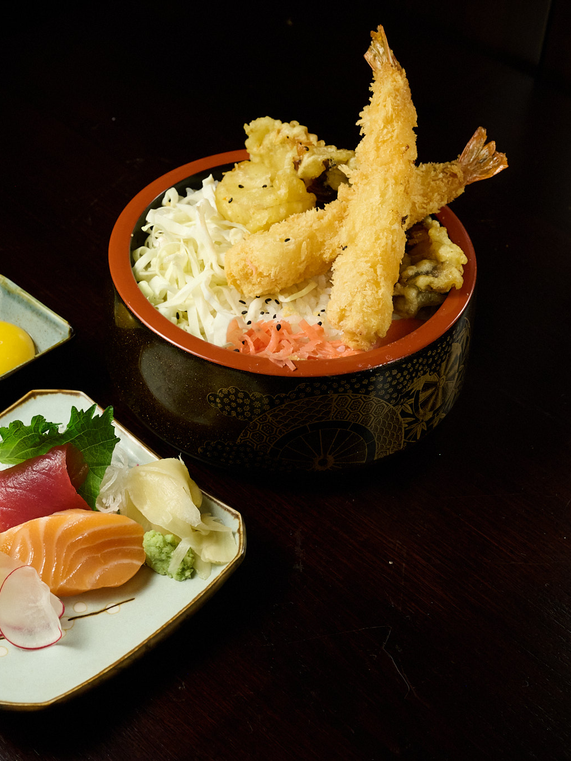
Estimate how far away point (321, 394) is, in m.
0.67
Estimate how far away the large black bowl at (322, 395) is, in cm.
70.9
